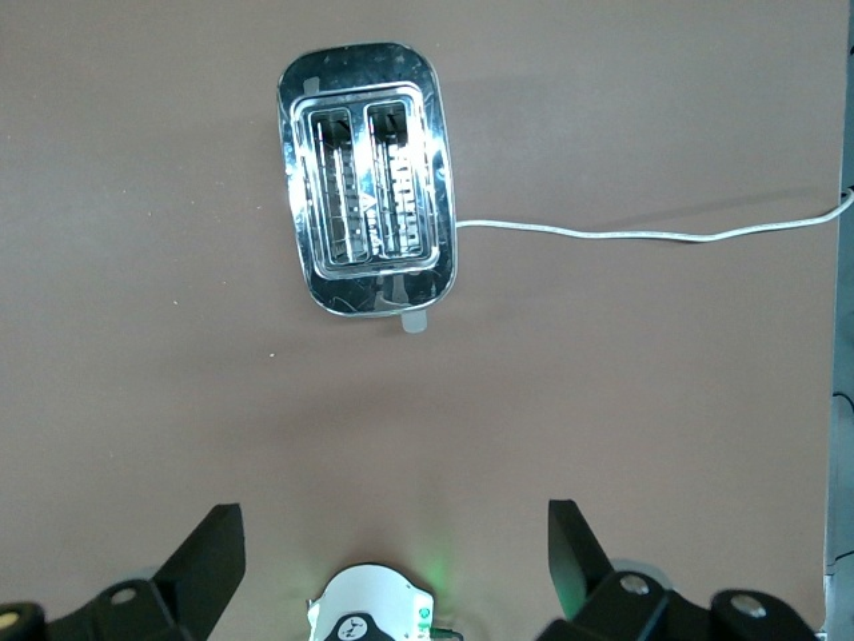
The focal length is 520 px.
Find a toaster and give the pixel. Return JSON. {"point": [368, 175]}
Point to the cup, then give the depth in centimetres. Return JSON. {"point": null, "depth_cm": null}
